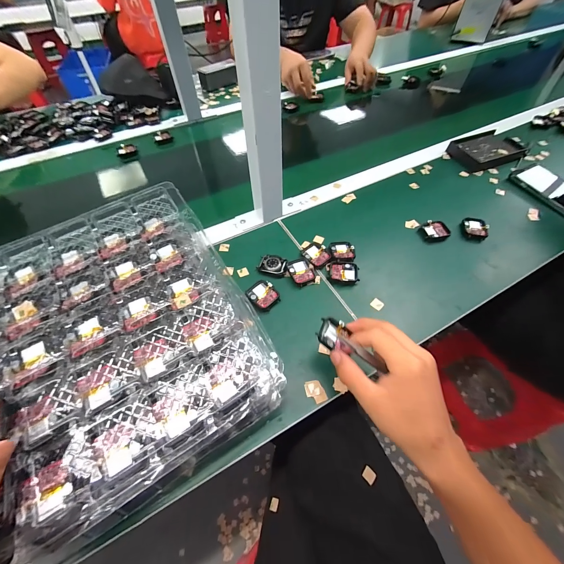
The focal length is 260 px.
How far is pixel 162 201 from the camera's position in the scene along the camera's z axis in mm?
342

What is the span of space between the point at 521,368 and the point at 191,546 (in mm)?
1003

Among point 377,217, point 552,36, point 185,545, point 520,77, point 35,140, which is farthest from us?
point 520,77

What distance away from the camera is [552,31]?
98.9 centimetres

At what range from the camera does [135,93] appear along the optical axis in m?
0.681

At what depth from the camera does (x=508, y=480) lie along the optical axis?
904 mm

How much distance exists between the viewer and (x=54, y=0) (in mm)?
1747

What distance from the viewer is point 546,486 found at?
2.842 ft

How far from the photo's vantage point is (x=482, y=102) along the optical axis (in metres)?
1.291

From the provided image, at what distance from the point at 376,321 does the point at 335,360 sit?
6.2 centimetres

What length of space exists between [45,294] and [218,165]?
63.4cm

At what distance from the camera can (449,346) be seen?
44.23 inches

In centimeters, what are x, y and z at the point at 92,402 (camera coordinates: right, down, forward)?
(-16.4, 10.5, 22.7)

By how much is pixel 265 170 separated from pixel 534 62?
4.955ft

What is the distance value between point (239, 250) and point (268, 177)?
12.6 cm

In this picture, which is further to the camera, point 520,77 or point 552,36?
point 520,77

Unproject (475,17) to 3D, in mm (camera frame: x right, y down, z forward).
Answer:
(716, -978, 965)

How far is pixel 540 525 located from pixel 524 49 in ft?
5.489

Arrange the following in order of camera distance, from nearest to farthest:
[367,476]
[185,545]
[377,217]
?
1. [367,476]
2. [377,217]
3. [185,545]

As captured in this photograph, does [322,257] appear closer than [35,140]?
Yes

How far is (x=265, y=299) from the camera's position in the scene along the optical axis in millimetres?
378

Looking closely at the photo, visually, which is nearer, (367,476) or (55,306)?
(55,306)

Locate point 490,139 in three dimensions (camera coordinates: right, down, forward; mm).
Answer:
(473, -323, 590)
